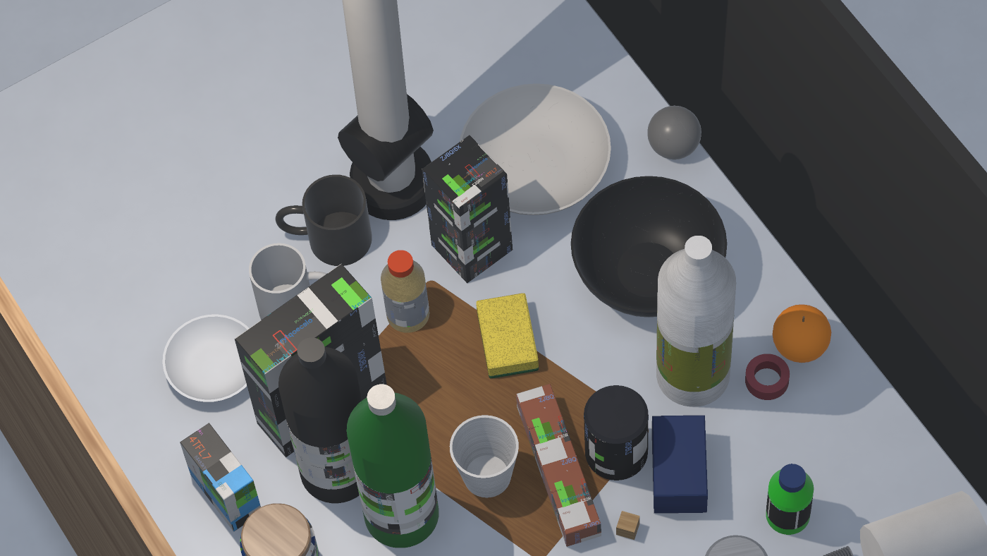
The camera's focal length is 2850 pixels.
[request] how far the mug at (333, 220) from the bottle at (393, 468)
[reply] 0.50 m
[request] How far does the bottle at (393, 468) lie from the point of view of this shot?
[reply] 3.12 m
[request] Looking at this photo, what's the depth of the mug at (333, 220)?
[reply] 3.52 m
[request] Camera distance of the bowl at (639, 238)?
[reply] 3.49 m
